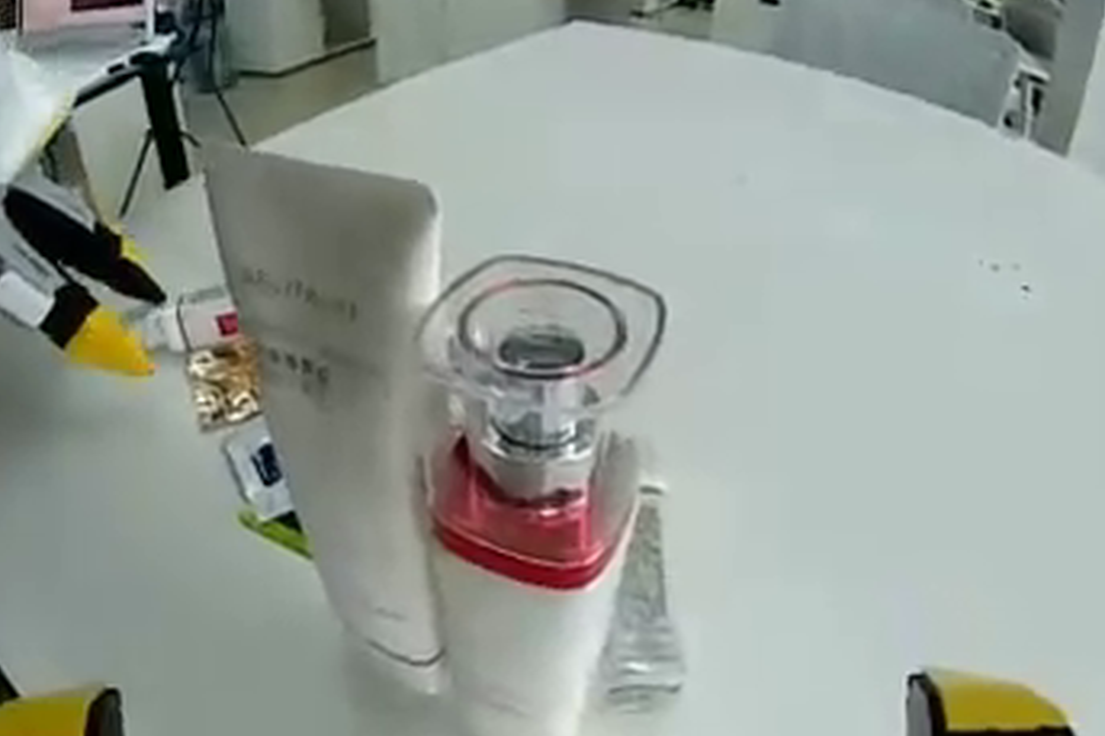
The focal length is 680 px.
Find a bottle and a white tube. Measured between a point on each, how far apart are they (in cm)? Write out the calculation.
Bottle: pixel (538, 342), depth ≈ 11.1 cm
White tube: pixel (332, 252), depth ≈ 11.5 cm
Offset in the image plane ≈ 3.9 cm
Depth offset = 11.5 - 11.1 = 0.4 cm
Total distance = sqrt(offset in the image plane^2 + depth offset^2) = sqrt(3.9^2 + 0.4^2) = 3.9 cm
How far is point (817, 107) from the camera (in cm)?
73.6
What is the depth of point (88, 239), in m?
0.33
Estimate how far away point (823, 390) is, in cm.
34.1
